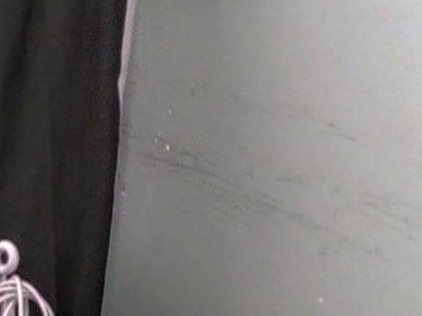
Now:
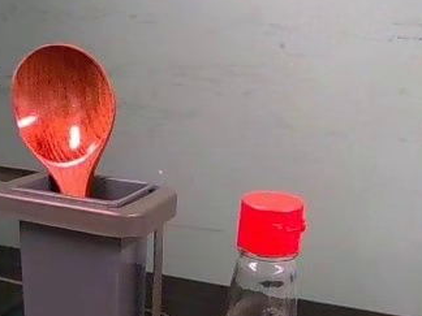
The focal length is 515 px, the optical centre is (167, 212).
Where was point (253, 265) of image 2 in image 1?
out of view
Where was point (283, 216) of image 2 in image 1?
out of view
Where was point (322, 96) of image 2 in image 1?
out of view
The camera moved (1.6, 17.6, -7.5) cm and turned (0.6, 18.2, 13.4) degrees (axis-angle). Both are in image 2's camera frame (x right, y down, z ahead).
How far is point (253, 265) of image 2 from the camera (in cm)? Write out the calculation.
Match in image 1: out of view, so can't triangulate
Depth ≈ 23.4 cm
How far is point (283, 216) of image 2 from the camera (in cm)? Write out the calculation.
Match in image 1: out of view, so can't triangulate
Depth ≈ 22.1 cm
